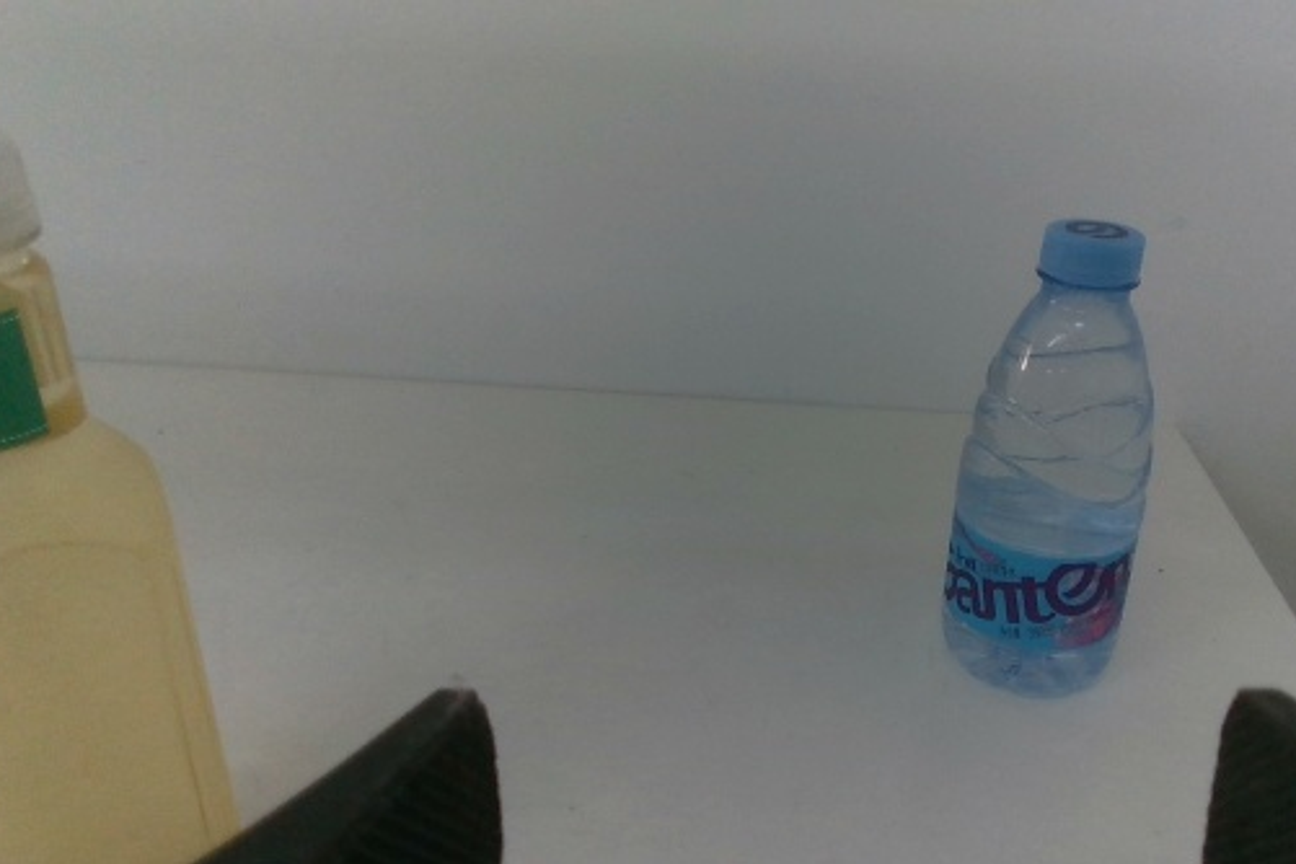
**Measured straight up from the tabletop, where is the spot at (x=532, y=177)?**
Its height is 0.105 m.

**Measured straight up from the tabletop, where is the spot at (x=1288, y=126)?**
Its height is 0.162 m.

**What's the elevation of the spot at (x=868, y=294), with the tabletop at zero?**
Its height is 0.060 m.

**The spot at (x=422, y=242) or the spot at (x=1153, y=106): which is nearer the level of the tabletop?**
It's the spot at (x=422, y=242).

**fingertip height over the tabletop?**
The tips are 0.173 m up.

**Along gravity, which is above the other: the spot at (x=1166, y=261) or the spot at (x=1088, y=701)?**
It's the spot at (x=1166, y=261).

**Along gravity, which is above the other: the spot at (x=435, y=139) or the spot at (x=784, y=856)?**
It's the spot at (x=435, y=139).

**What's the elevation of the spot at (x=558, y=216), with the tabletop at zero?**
Its height is 0.086 m.

